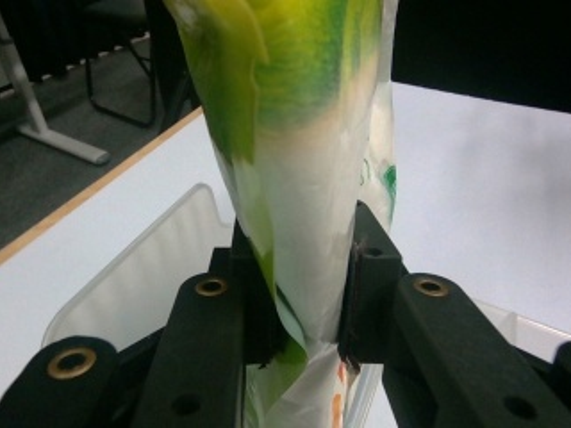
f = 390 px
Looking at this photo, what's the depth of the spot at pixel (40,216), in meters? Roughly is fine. 1.21 meters
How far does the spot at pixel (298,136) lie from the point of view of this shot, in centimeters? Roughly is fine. 5 centimeters
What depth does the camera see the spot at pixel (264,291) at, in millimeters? 77 millimeters
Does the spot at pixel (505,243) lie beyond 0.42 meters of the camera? No
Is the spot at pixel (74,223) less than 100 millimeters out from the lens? No
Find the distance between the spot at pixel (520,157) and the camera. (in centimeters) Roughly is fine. 42 centimeters
